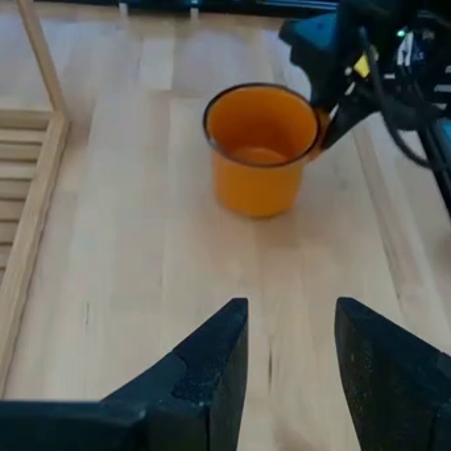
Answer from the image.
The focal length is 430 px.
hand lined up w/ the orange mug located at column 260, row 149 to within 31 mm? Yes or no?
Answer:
Yes
